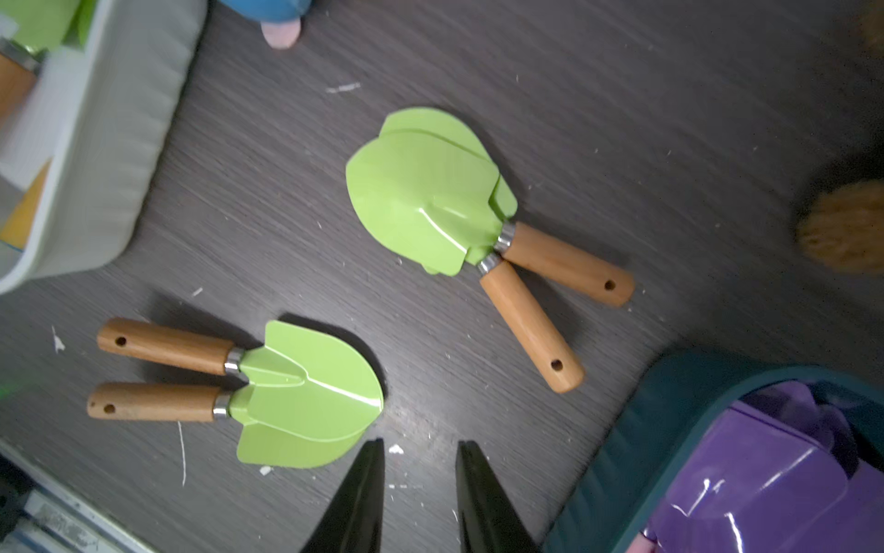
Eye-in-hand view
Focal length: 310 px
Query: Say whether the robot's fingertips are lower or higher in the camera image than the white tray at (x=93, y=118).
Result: lower
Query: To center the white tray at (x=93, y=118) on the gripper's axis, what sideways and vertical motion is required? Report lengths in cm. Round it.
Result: left 18 cm and up 9 cm
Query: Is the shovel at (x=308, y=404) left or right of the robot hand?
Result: left
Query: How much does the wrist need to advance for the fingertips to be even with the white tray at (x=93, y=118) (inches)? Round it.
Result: 5 in
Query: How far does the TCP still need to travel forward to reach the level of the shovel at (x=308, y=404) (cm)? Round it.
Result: 10 cm
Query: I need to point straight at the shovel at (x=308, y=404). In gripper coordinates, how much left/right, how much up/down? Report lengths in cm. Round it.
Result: left 9 cm and down 9 cm
